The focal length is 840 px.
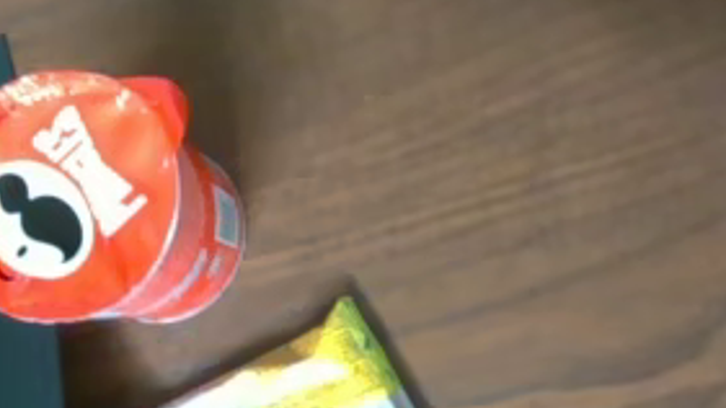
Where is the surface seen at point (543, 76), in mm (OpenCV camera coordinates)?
(61, -45, 317)

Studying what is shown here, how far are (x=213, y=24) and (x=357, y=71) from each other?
0.060 meters

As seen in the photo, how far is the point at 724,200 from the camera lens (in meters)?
0.308

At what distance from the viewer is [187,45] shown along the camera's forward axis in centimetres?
32.4

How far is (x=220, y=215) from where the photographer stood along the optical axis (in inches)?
10.67

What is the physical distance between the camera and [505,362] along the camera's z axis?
0.996ft

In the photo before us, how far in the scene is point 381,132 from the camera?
0.316 meters

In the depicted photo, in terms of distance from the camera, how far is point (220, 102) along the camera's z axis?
0.321 m

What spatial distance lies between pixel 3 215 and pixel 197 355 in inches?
4.32

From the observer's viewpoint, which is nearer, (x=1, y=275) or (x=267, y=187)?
(x=1, y=275)

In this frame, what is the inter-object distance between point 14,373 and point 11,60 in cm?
13.1

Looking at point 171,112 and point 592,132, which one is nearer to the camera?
point 171,112

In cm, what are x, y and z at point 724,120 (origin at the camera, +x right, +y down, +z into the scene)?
(11.8, -2.8, 31.2)

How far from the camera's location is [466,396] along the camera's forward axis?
30.2 centimetres

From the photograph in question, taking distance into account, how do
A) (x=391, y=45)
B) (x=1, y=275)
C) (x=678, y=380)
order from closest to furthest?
(x=1, y=275) → (x=678, y=380) → (x=391, y=45)

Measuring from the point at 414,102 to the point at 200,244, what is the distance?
10.6cm

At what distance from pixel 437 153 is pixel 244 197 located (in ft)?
0.237

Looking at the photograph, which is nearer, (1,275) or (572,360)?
(1,275)

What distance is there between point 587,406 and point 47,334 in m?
0.187

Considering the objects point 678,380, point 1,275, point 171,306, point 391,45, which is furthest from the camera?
point 391,45

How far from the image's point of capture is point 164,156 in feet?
0.710

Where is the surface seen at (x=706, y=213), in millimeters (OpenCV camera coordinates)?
(112, 3, 308)

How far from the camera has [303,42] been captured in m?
0.322
